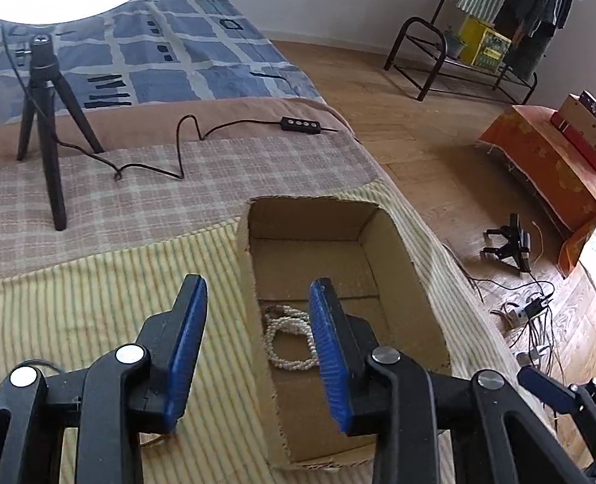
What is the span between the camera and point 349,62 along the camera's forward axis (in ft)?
5.634

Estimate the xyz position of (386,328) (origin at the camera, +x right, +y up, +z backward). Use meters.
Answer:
(0.098, -0.096, -0.382)

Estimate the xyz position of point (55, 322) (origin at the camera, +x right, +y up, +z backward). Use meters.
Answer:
(-0.214, -0.081, -0.265)

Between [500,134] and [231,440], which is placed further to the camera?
[500,134]

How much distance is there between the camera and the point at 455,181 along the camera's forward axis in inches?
51.02

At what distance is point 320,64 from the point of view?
1582 mm

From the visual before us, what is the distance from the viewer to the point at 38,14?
196mm

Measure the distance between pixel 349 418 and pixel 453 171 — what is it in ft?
4.735

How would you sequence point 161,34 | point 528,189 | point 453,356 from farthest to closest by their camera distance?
point 528,189 > point 161,34 > point 453,356

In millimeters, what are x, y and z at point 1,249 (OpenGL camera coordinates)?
(-302, -19, -278)

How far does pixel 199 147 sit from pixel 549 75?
300.3cm

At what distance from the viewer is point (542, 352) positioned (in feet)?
2.806

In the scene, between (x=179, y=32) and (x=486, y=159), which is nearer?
(x=179, y=32)

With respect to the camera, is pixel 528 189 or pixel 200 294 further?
pixel 528 189

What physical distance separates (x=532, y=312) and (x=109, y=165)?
1.125 metres

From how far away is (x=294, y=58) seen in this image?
1.543m

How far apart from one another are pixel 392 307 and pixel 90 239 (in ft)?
1.084

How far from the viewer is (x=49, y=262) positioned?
294 millimetres

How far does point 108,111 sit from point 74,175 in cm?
14.2

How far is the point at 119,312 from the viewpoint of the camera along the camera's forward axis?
297mm

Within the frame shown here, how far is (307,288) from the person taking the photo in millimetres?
378

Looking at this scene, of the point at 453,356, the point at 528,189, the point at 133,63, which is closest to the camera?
the point at 453,356

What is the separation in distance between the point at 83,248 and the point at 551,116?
198.1 centimetres
